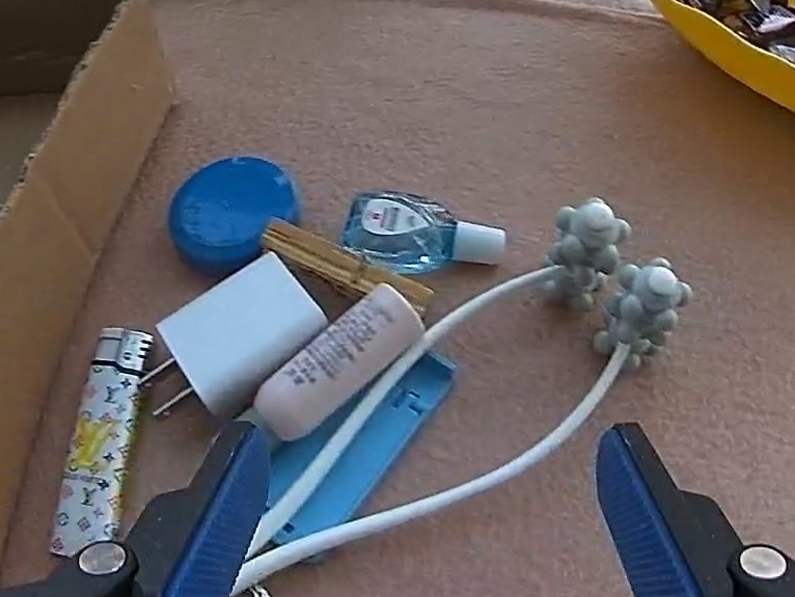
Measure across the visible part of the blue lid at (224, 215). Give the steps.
True size ≈ 4.9 cm
Edges: (178, 250), (284, 171)
Apparent size = √((284 − 178)² + (250 − 171)²) = 132 px
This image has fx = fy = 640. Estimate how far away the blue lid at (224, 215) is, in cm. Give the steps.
Distance from the camera = focal length × true size / apparent size = 640 × 4.9 / 132 = 23.8 cm
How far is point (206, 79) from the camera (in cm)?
28.4
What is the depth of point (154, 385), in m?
0.20
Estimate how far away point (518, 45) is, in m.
0.30
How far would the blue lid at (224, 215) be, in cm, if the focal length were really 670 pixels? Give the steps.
Distance from the camera = focal length × true size / apparent size = 670 × 4.9 / 132 = 24.9 cm
